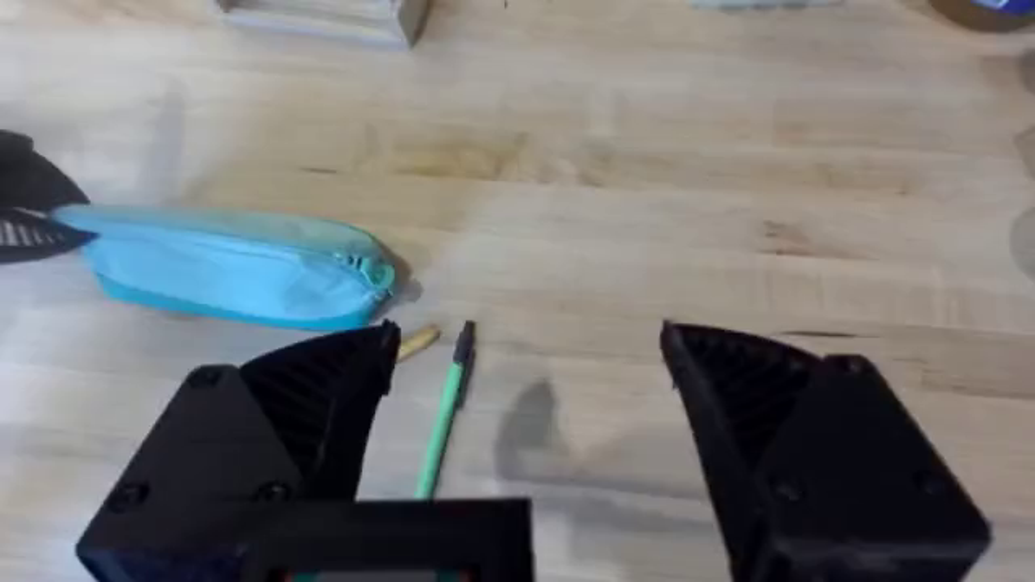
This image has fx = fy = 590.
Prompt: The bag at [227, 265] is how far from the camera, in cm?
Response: 39.1 cm

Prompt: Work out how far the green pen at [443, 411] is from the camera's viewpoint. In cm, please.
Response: 42.2 cm

